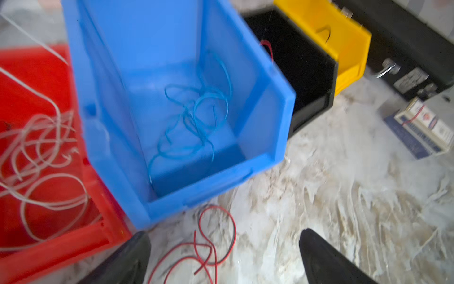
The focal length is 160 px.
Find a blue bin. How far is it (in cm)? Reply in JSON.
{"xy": [142, 45], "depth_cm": 21.4}
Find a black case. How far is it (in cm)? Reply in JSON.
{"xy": [405, 42], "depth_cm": 32.2}
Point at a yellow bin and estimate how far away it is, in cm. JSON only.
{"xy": [336, 33], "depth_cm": 30.0}
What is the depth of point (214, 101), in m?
0.24
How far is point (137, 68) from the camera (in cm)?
22.9
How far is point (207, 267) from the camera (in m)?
0.17
